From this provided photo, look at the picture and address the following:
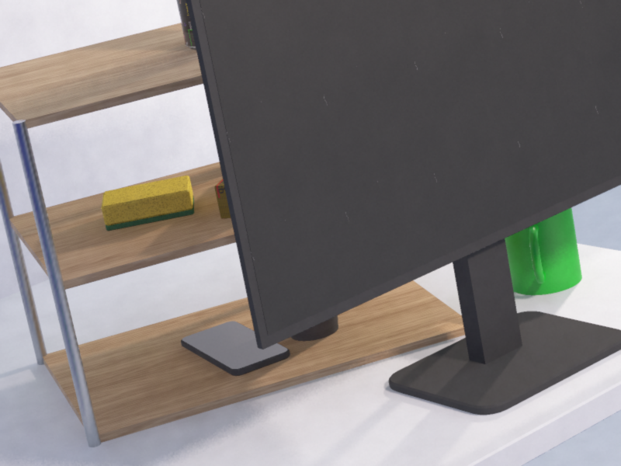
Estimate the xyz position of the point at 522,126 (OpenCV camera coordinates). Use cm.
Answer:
(22.1, -11.0, 213.0)

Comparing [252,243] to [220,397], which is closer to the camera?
[252,243]

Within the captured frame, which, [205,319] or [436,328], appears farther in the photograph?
[205,319]

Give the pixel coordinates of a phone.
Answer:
(234, 349)

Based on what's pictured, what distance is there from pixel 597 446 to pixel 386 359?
1.925m

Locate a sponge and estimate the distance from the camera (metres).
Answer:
(147, 203), 2.251 metres

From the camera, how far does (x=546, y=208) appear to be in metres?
2.167

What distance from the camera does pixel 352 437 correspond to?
2.062 m

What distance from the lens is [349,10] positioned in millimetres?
1967

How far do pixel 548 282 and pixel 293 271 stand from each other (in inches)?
18.73

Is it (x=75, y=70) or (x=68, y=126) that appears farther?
(x=68, y=126)

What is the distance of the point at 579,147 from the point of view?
2.186 m

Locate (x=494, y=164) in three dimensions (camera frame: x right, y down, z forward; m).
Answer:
(0.190, -0.071, 2.112)

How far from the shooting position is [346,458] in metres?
2.016

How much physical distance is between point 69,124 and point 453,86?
824 millimetres

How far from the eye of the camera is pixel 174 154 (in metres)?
2.856

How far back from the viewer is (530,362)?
2137 millimetres

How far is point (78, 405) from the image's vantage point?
7.414 feet

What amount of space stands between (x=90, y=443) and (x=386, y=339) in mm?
353
